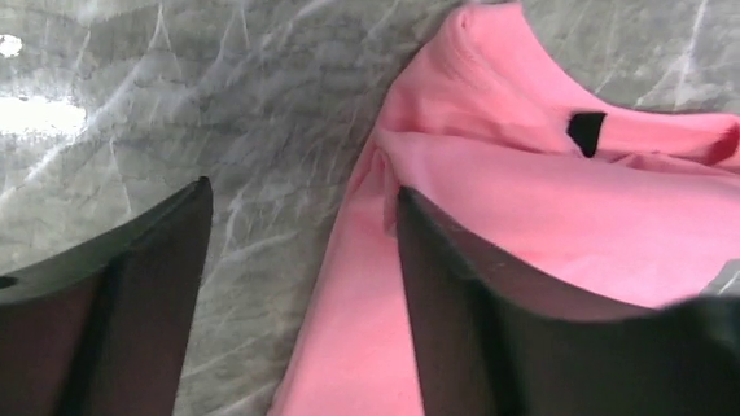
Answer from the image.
Looking at the gripper, you'd find the pink cloth seen at x=634, y=222 off to the right in this shot.
Vertical direction in the photo, the pink cloth seen at x=634, y=222 to the small black tag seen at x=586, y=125: up.
The gripper is, relative to the small black tag in this image, on the left.
